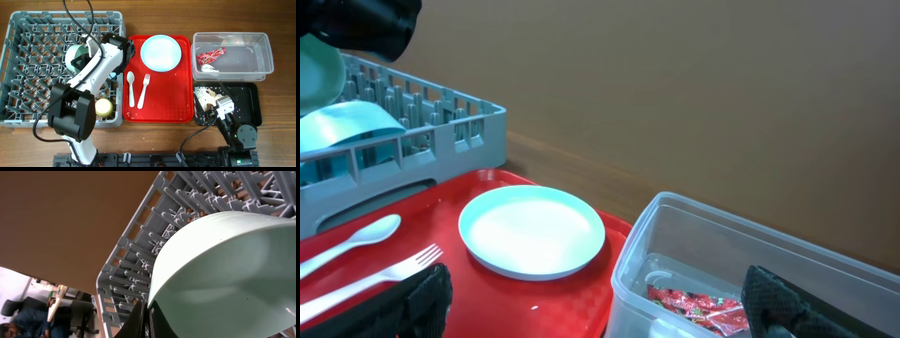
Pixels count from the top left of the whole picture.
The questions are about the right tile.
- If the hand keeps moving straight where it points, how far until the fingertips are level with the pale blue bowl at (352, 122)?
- 241 mm
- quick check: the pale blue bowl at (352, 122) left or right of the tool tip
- left
